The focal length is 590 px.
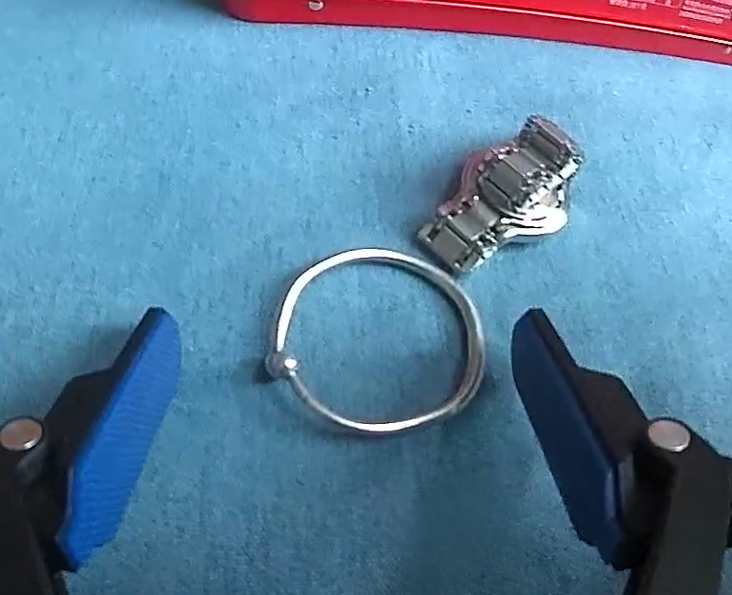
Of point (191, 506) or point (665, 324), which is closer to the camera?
point (191, 506)

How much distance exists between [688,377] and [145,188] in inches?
5.78

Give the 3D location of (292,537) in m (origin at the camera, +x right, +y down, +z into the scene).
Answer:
(-0.014, 0.047, 0.106)

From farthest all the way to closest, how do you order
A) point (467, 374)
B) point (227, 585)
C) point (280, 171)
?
point (280, 171) → point (467, 374) → point (227, 585)

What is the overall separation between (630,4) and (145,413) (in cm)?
20.6

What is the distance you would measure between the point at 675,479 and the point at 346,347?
7.6 cm

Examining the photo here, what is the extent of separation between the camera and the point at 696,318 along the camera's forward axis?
0.142m

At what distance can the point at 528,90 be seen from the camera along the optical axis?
0.589 feet

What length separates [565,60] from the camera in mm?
192

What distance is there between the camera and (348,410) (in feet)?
0.395

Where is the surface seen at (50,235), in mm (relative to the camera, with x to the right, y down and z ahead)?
(-78, -12, 129)

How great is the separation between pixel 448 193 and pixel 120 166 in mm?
88

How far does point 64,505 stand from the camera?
2.56 inches

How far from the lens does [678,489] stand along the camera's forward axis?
65mm

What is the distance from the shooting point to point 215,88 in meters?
0.161

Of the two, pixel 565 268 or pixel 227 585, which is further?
pixel 565 268

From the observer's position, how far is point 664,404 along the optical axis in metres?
0.128
